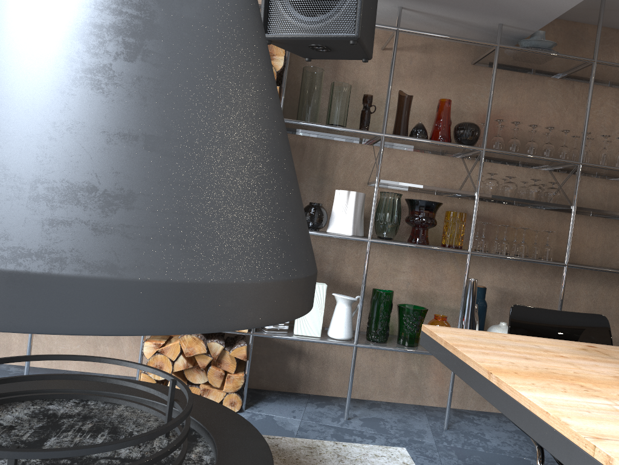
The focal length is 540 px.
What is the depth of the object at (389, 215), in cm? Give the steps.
Endpoints: (390, 192), (384, 239)
Real span ~ 26.6 cm
Span in pixels = sqrt((390 - 384)**2 + (239 - 192)**2) = 47 px
Distance = focal length * real span / span in pixels = 540 * 26.6 / 47 = 305.6 cm
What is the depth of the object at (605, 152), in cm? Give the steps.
Endpoints: (605, 134), (604, 166)
Real span ~ 18.1 cm
Span in pixels = sqrt((605 - 604)**2 + (166 - 134)**2) = 32 px
Distance = focal length * real span / span in pixels = 540 * 18.1 / 32 = 305.4 cm
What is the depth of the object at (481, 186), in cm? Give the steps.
Endpoints: (478, 180), (478, 197)
Real span ~ 9.9 cm
Span in pixels = 197 - 180 = 17 px
Distance = focal length * real span / span in pixels = 540 * 9.9 / 17 = 314.5 cm
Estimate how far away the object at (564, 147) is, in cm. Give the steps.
Endpoints: (565, 129), (562, 160)
Real span ~ 17.6 cm
Span in pixels = sqrt((565 - 562)**2 + (160 - 129)**2) = 31 px
Distance = focal length * real span / span in pixels = 540 * 17.6 / 31 = 306.6 cm
